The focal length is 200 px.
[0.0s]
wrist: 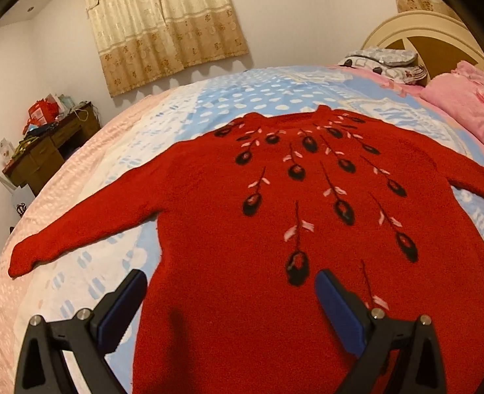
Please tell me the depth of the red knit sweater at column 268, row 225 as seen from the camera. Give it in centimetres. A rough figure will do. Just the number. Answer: 17
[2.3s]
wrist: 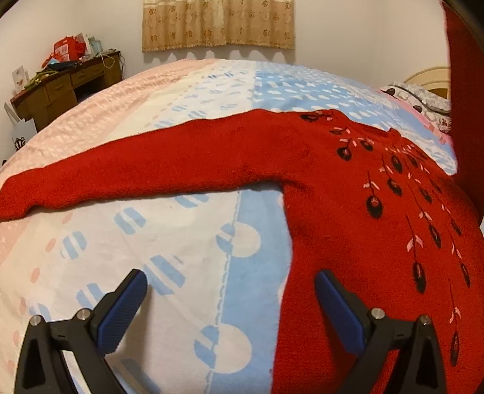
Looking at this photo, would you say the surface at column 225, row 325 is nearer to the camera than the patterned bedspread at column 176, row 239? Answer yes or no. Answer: Yes
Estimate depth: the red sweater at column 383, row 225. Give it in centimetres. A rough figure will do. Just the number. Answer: 14
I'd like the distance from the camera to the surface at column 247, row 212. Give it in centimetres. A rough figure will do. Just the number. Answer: 15
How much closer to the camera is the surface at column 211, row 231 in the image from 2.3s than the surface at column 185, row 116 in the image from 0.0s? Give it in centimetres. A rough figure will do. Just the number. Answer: 34
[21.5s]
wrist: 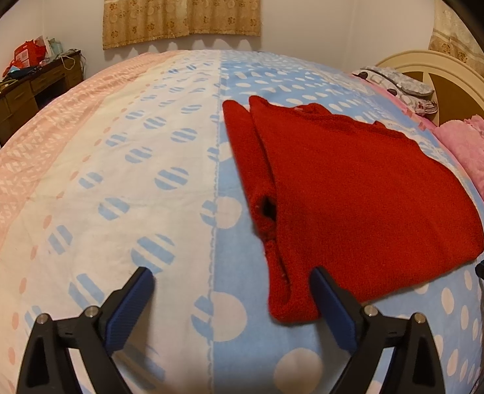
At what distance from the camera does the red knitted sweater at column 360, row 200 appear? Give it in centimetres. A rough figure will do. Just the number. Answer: 14
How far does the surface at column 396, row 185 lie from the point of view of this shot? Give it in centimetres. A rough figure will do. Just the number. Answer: 17
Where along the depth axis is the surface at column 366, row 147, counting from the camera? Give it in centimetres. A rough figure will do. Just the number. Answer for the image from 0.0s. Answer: 23
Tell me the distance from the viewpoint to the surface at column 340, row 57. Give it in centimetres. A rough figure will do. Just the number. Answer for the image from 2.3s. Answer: 150
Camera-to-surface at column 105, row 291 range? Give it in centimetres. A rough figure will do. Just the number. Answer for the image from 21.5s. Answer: 9
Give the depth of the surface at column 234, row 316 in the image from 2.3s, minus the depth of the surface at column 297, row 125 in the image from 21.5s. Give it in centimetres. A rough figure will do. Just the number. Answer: -12
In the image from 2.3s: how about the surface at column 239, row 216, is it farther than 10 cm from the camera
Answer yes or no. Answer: Yes
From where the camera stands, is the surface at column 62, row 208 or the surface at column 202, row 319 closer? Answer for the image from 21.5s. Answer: surface at column 202, row 319
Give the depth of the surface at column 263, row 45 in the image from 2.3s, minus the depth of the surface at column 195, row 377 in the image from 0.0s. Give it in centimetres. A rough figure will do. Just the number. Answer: 142
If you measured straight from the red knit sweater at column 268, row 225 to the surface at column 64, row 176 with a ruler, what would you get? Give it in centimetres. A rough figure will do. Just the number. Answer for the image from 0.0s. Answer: 55
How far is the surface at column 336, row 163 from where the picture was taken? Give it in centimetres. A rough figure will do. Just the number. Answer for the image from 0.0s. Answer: 22
